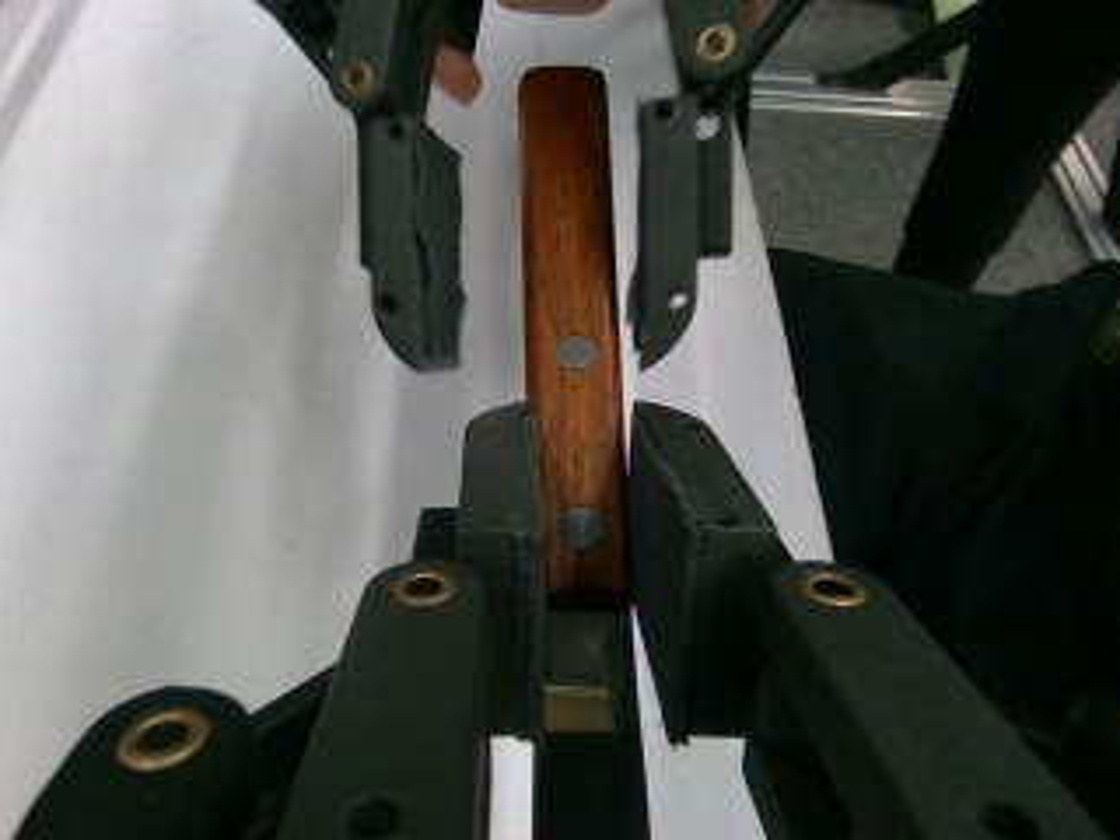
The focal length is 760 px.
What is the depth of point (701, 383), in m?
0.204
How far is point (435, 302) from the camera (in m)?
0.128
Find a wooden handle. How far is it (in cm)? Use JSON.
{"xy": [572, 362], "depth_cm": 9.7}
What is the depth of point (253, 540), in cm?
17.9
